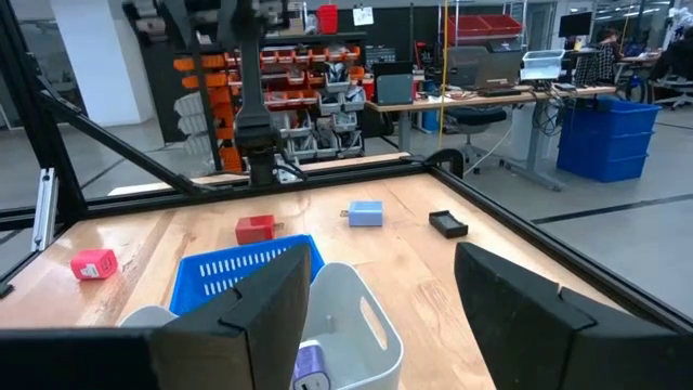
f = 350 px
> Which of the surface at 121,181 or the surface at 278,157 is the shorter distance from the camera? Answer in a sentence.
The surface at 121,181 and the surface at 278,157 differ in depth, and the closer of them is the surface at 278,157.
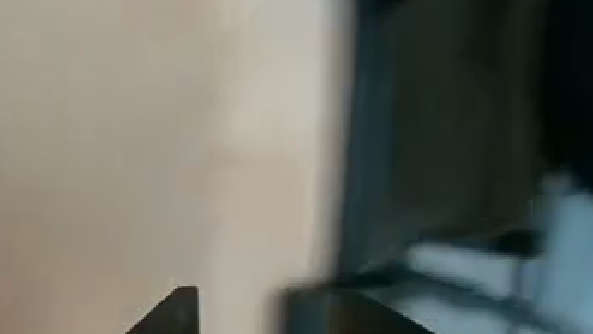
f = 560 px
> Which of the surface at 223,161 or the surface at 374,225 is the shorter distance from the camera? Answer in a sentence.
The surface at 223,161 and the surface at 374,225 differ in depth, and the closer of them is the surface at 223,161.
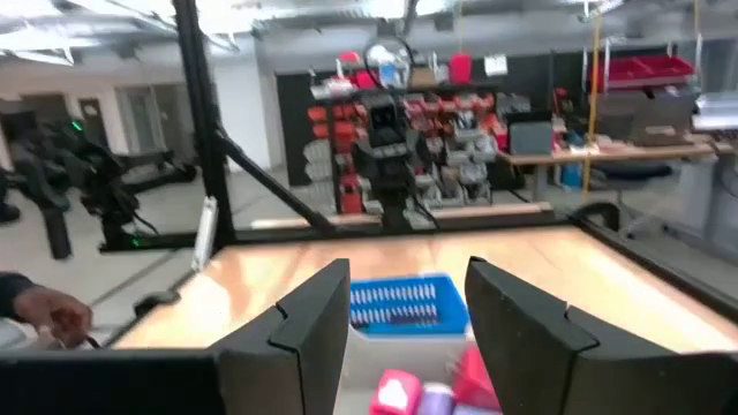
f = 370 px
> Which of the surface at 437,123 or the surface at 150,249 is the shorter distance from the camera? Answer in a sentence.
The surface at 437,123 and the surface at 150,249 differ in depth, and the closer of them is the surface at 150,249.
